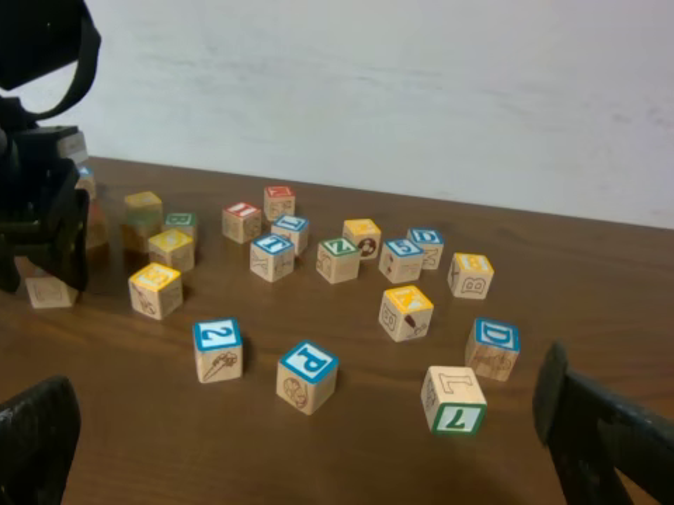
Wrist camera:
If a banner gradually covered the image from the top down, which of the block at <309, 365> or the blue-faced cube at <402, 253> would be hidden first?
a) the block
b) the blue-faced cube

b

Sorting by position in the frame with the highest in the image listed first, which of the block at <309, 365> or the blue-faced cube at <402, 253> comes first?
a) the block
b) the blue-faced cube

b

